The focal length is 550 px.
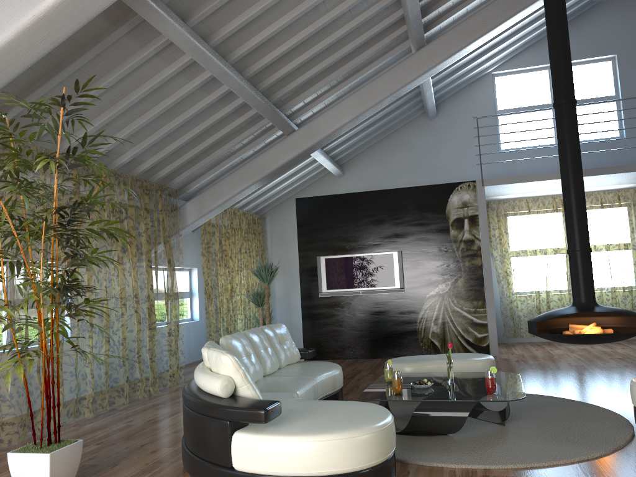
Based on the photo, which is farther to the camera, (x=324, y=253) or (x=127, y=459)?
(x=324, y=253)

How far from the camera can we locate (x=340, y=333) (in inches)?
339

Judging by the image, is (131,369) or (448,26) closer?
(448,26)

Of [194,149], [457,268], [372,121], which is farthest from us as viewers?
[372,121]

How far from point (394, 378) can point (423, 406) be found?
295 millimetres

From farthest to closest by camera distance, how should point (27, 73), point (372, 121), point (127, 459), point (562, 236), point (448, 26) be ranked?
point (562, 236) → point (372, 121) → point (448, 26) → point (27, 73) → point (127, 459)

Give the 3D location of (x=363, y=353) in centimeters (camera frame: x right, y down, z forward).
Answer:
(70, 177, 850)

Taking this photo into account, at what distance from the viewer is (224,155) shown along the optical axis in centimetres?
760

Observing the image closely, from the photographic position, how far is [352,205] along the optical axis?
28.6 ft

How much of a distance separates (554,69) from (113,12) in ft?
15.0

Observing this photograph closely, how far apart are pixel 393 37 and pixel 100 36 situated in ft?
12.3

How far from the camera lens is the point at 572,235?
232 inches

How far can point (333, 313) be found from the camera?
8.66 m

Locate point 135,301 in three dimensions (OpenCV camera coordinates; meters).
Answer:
(-4.31, 1.49, 13.02)

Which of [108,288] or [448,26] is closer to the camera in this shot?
[448,26]

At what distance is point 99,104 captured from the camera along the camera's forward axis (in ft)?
17.0

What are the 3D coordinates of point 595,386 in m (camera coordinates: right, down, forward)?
(2.77, 1.48, 5.49)

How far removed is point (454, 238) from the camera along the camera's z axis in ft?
27.2

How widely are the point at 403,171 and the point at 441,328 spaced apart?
328 centimetres

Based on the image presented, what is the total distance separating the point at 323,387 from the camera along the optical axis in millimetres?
4859

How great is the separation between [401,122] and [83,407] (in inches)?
281

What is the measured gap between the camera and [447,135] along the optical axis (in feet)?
33.0

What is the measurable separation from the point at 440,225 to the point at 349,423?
18.6 ft
